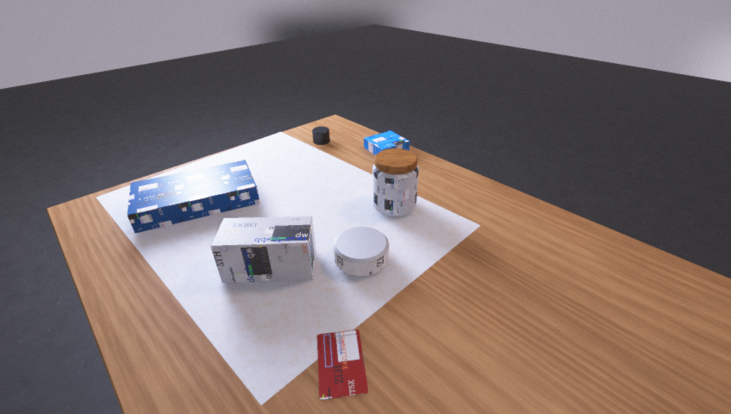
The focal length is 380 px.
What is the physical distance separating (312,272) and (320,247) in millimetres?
72

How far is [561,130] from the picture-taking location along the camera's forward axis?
102.23 inches

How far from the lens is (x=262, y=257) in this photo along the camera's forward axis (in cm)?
54.0

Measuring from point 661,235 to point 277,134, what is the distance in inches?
65.68

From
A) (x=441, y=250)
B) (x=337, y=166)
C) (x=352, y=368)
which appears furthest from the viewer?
(x=337, y=166)

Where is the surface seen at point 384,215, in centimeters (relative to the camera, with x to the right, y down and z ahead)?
(3.5, 1.5, 70.2)

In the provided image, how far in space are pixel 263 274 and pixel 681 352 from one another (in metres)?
0.54

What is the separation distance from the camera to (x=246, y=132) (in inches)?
104.91

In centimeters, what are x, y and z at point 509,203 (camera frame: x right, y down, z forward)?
(27.2, -0.7, 72.9)

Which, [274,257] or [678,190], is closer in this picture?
[274,257]

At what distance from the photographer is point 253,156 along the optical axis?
35.82 inches

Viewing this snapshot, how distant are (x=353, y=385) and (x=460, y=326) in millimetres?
159

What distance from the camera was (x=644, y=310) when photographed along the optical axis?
511 millimetres

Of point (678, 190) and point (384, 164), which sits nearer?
point (384, 164)

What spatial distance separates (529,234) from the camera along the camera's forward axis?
65.0 centimetres

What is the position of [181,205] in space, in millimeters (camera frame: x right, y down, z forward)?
(-325, -2, 678)

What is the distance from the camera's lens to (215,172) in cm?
76.7

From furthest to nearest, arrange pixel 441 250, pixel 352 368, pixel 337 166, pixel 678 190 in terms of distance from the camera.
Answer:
1. pixel 678 190
2. pixel 337 166
3. pixel 441 250
4. pixel 352 368

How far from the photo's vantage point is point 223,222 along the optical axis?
0.57 meters

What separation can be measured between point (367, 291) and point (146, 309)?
0.31 meters

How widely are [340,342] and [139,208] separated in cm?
43.8

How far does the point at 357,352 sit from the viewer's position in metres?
0.47

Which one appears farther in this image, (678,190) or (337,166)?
(678,190)
